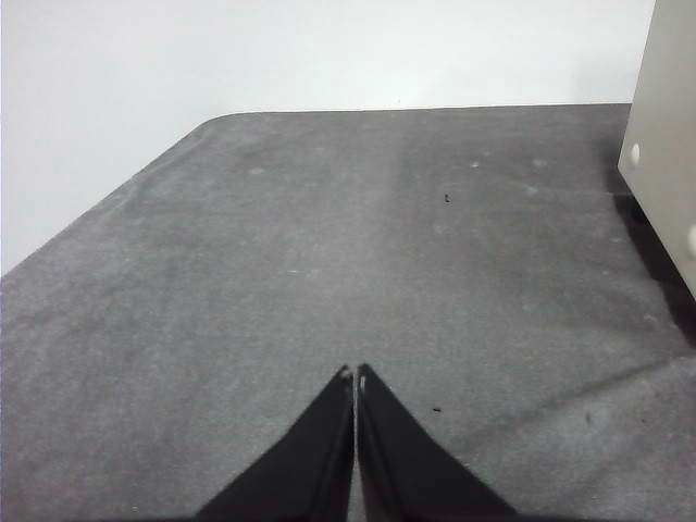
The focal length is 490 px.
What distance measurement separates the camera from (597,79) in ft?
2.106

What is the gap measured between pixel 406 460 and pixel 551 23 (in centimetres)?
66.7

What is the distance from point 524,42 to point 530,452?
55.5 centimetres

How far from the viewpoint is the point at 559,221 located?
1.329 ft

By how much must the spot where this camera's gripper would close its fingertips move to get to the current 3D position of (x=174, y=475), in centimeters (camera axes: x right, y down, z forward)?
(-8.7, 7.2, 11.1)

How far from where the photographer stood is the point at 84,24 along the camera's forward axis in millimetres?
671

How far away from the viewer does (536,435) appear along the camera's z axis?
0.239 m

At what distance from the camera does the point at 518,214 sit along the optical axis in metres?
0.419

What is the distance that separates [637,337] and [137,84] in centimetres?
70.2

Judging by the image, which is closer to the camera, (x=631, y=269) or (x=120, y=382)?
(x=120, y=382)

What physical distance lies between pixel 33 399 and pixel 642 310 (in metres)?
0.365

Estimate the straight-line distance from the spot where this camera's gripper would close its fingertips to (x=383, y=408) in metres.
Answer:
0.028

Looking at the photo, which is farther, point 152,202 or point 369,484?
point 152,202

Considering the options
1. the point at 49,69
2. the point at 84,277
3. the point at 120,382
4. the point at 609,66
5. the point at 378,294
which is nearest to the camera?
the point at 120,382

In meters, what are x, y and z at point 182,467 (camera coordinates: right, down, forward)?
(-0.084, 0.099, 0.238)

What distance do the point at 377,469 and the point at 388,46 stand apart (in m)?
0.649

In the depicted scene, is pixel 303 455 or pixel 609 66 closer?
pixel 303 455

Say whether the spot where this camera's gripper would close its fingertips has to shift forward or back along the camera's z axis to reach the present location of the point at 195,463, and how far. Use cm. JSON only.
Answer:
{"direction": "forward", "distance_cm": 11.6}

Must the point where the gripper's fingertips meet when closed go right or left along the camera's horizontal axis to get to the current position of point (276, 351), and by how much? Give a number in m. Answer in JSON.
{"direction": "left", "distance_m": 0.049}

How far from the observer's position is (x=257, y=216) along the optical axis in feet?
1.479

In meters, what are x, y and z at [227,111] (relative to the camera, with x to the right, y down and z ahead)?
(-0.186, -0.218, 0.718)

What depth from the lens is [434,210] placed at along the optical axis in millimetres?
437

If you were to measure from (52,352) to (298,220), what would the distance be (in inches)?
8.29

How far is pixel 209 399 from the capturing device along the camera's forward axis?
0.272 metres

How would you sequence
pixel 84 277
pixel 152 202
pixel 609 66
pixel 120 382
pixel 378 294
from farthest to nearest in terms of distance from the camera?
pixel 609 66 > pixel 152 202 > pixel 84 277 > pixel 378 294 > pixel 120 382

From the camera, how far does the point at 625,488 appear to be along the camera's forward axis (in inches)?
8.38

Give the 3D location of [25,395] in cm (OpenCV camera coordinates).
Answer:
(-19.0, 7.7, 28.5)
